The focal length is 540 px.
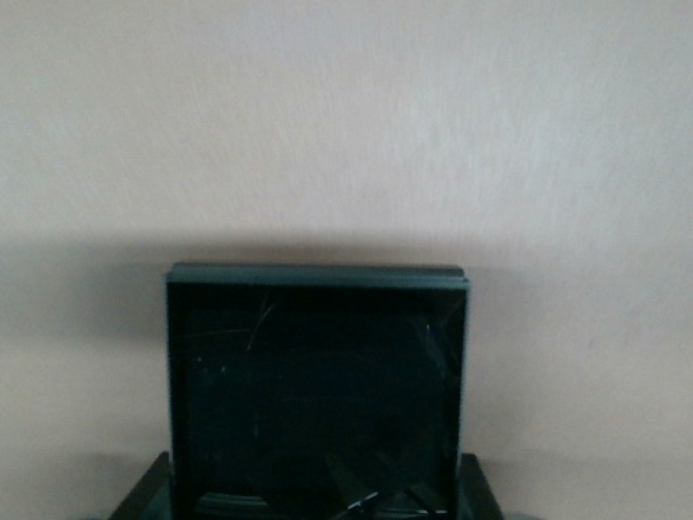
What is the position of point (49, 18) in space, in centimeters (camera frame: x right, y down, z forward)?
(-8.2, -6.6, 15.1)

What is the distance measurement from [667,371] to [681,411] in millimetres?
13

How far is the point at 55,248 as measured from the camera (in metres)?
0.156

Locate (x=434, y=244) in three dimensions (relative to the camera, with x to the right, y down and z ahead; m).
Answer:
(0.025, -0.004, 0.151)

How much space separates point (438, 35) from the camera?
0.482ft

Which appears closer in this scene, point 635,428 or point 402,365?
point 402,365

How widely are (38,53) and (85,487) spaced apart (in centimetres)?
12.7

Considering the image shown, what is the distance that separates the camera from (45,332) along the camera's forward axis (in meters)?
0.158

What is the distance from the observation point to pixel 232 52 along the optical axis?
15.0 centimetres

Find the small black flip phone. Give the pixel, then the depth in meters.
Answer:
(317, 402), 0.129 meters

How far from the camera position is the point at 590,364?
0.152 metres

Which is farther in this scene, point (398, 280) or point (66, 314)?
point (66, 314)

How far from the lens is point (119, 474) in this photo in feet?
0.528

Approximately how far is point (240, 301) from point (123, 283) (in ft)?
0.162

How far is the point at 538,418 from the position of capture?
0.505ft

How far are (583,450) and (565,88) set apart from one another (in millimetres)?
104

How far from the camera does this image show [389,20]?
0.483ft
